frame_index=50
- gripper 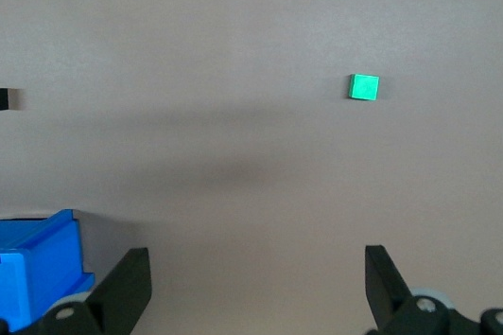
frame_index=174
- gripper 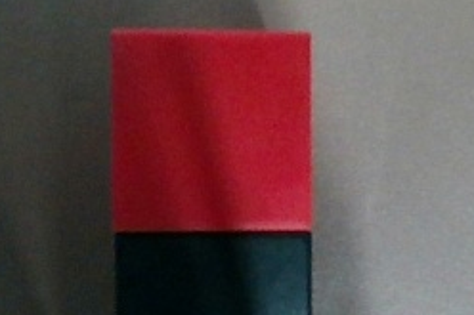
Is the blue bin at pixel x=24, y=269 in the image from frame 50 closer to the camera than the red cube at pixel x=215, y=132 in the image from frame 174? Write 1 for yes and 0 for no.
0

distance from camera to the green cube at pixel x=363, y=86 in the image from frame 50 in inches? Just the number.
21.2

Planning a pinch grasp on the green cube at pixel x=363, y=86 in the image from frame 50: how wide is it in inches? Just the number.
1.7

